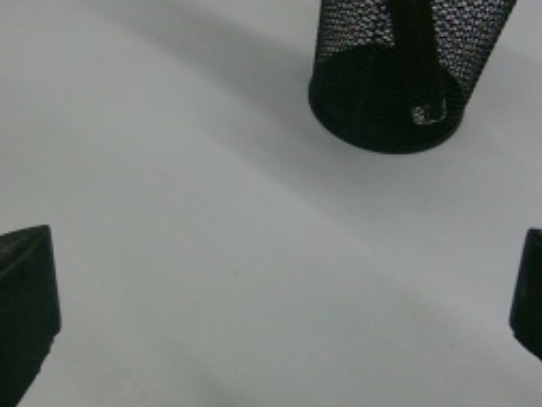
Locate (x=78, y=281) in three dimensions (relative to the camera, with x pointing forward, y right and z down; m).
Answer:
(0.189, -0.081, 0.033)

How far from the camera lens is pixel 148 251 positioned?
199 mm

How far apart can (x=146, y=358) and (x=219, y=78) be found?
0.164 m

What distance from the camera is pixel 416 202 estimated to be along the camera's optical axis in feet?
0.720

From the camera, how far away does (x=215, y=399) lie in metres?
0.164

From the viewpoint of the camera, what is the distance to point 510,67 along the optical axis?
0.916 ft

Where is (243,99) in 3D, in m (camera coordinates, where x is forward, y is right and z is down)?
(0.258, -0.016, -0.057)

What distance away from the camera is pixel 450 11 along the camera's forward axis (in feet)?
0.586

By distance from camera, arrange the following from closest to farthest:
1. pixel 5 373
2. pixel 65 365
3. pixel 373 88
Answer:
pixel 5 373, pixel 65 365, pixel 373 88

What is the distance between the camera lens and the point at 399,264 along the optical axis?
0.200m

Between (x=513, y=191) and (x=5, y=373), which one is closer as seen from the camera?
(x=5, y=373)

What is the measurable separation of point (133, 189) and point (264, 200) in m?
0.063

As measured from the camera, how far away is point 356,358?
0.175 metres

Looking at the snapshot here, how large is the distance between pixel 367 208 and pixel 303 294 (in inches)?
2.10

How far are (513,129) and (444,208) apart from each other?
69 millimetres

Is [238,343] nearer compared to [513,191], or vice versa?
[238,343]

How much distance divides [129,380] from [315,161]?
13.1 cm

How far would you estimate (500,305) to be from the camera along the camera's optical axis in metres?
0.189

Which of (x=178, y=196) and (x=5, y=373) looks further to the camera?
(x=178, y=196)

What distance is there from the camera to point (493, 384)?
171 mm

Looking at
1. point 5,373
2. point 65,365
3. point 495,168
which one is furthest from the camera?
point 495,168

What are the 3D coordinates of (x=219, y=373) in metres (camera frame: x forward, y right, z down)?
(0.170, -0.019, 0.063)

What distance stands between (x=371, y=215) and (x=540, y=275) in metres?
0.129
